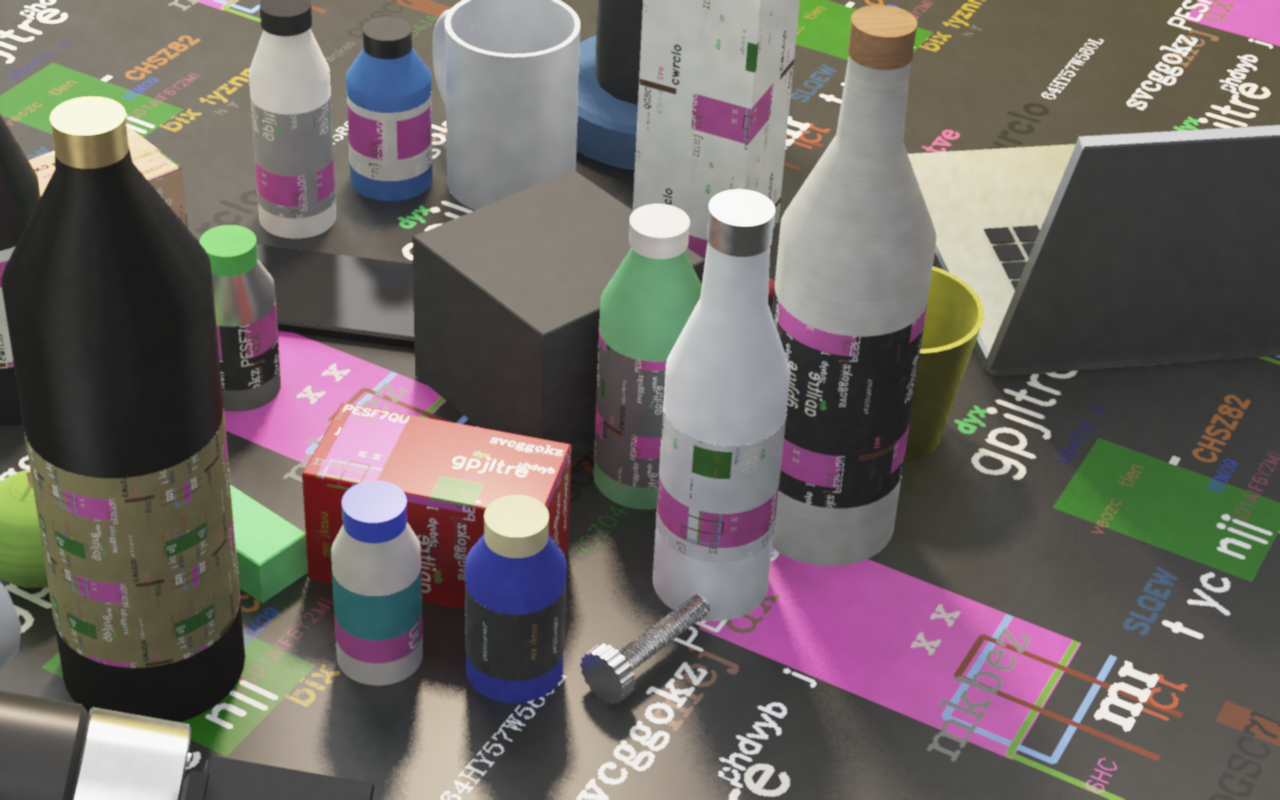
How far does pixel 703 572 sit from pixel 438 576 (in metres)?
0.133

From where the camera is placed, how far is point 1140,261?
49.44 inches

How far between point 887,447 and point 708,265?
0.164 meters

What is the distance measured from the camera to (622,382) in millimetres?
1185

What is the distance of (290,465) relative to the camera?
1249 millimetres

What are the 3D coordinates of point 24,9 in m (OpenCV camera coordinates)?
(-0.436, -0.277, 1.629)

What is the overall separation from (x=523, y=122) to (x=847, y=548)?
1.216 ft

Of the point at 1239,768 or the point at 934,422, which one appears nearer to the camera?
the point at 1239,768

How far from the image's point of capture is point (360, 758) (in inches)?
42.65

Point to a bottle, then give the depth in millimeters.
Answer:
[292,124], 1369 millimeters

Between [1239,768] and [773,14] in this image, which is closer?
[1239,768]

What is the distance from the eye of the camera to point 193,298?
0.970 m

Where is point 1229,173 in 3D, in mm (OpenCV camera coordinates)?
(307, -118, 1196)

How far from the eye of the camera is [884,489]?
46.61 inches

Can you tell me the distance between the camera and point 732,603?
1.162m

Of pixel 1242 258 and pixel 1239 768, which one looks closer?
pixel 1239 768

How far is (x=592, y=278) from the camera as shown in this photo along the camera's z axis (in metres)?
1.231

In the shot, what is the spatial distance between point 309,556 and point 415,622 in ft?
0.285
